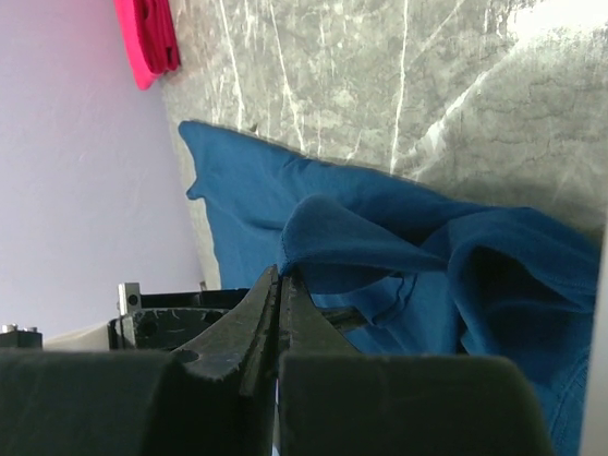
**Question:** If I'm looking through this camera, how far away is the surface at column 109, row 250? Answer in m. Round it. Tell me briefly.
**Answer:** The camera is 0.90 m from the surface at column 109, row 250.

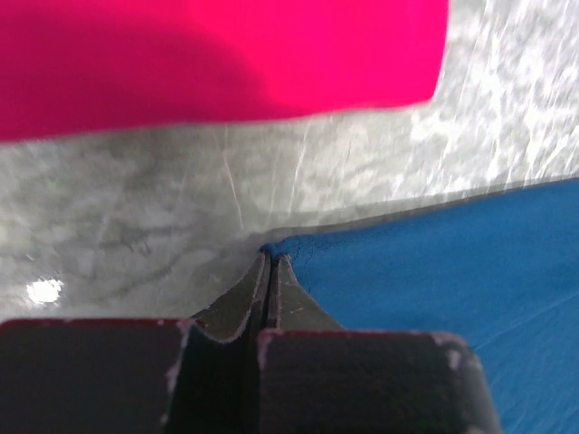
**Question:** If I'm looking through this camera, how far away is the surface at column 377, row 66? Answer in m. Round it. Tell me briefly.
**Answer:** The camera is 0.11 m from the surface at column 377, row 66.

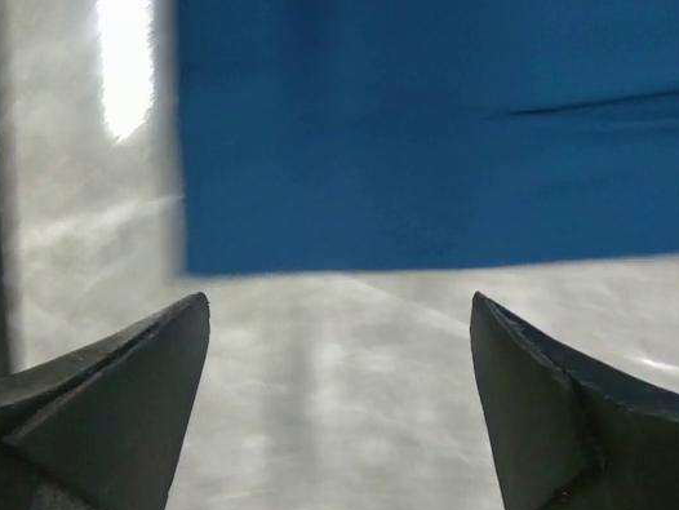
**Question:** If I'm looking through this camera, how far away is the surface at column 176, row 234? Answer in m. Round it. Tell me briefly.
**Answer:** The camera is 0.29 m from the surface at column 176, row 234.

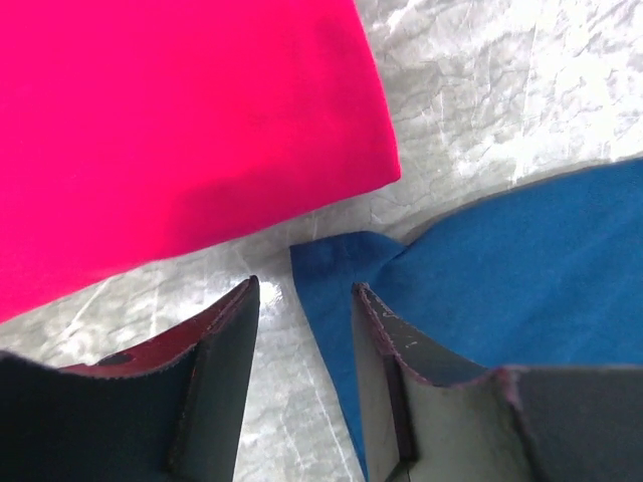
**Question:** If I'm looking through this camera, how far away is the surface at column 312, row 270? Answer in m. Round it. Tell me briefly.
**Answer:** The camera is 0.18 m from the surface at column 312, row 270.

